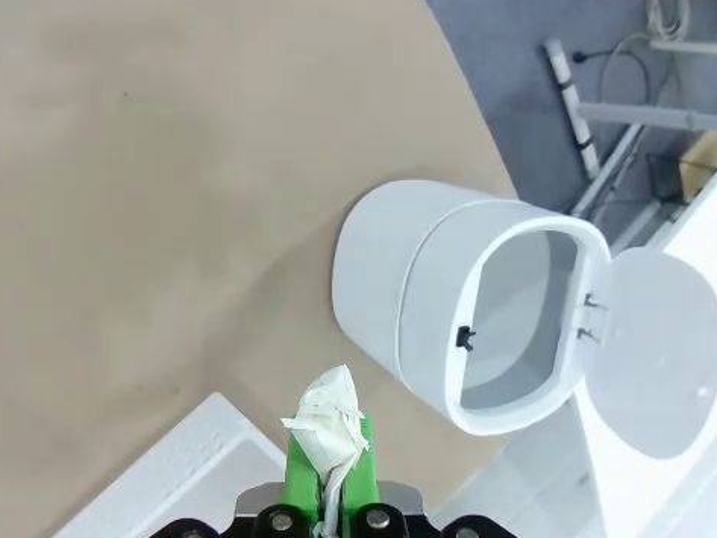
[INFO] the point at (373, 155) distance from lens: 0.375 metres
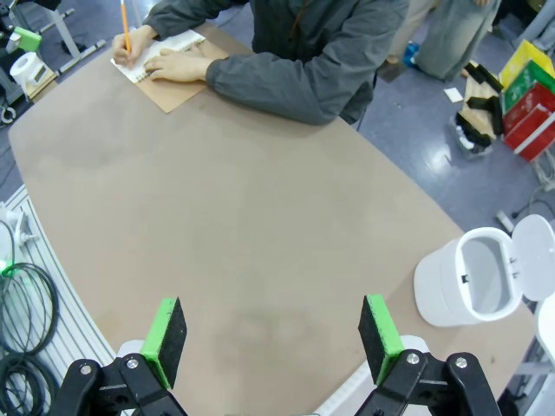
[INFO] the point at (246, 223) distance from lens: 0.520 metres
